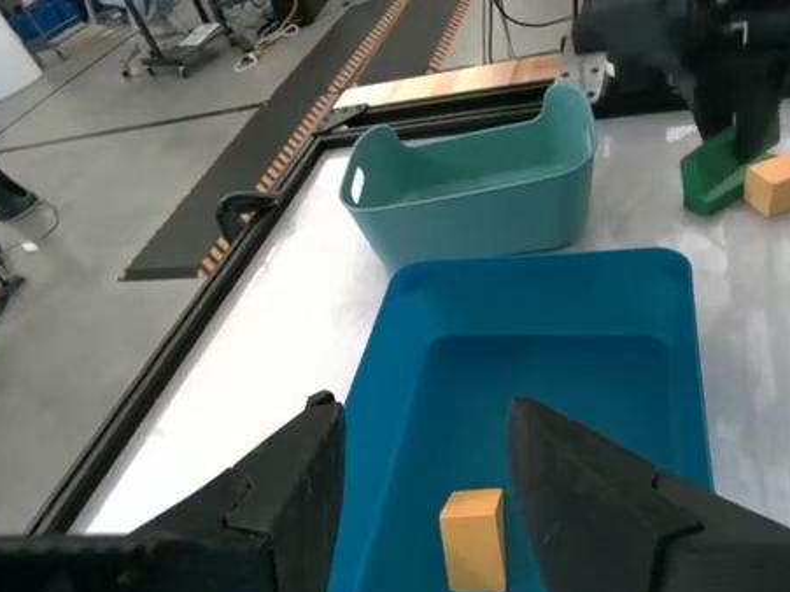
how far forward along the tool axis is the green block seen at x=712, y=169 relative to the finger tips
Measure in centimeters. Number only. 26.4
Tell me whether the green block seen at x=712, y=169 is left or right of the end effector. right
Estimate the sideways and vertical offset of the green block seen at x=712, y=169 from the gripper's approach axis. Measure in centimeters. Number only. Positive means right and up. 19.7, 2.5
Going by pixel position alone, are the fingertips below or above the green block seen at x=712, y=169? below
